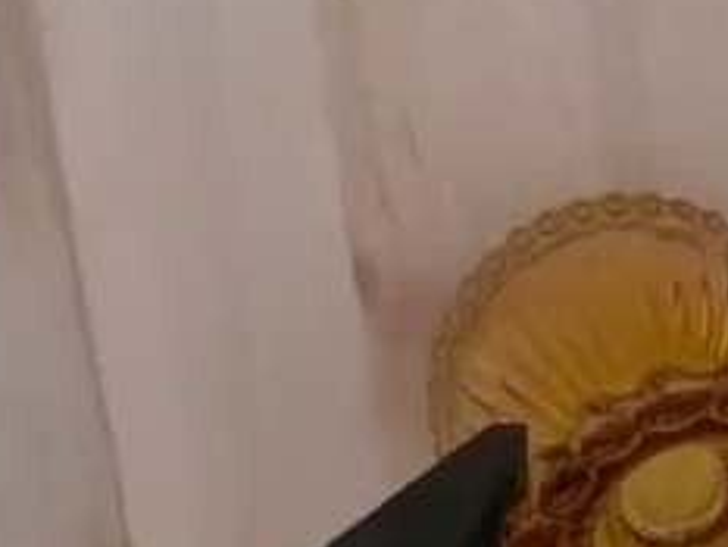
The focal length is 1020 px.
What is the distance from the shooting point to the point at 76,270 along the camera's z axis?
0.193 meters

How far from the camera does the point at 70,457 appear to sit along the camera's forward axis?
0.194m

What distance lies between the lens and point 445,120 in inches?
7.17

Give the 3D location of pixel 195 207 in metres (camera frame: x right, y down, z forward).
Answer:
(-0.028, -0.011, 0.189)

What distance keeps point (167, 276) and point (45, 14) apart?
4.9cm

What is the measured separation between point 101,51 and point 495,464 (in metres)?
0.125

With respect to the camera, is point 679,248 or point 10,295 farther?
point 10,295

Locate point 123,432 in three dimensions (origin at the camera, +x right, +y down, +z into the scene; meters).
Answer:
(-0.041, 0.028, 0.193)

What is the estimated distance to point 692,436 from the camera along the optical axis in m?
0.088

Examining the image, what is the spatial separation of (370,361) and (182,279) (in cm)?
3.5

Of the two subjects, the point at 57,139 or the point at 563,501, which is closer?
the point at 563,501

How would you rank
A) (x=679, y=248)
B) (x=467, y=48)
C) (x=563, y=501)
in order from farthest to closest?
(x=467, y=48) → (x=679, y=248) → (x=563, y=501)

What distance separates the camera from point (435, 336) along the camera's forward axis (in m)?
0.184

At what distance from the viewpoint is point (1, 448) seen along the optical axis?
7.71 inches

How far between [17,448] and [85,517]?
0.017 meters

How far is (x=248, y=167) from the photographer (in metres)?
0.188

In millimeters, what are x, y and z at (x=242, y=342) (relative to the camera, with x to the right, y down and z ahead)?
(-20, 12, 189)

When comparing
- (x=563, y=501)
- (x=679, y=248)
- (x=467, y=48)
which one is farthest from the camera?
(x=467, y=48)

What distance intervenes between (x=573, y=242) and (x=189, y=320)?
69 millimetres

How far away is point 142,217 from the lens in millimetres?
191

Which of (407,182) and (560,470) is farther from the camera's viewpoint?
(407,182)

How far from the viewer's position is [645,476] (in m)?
0.099
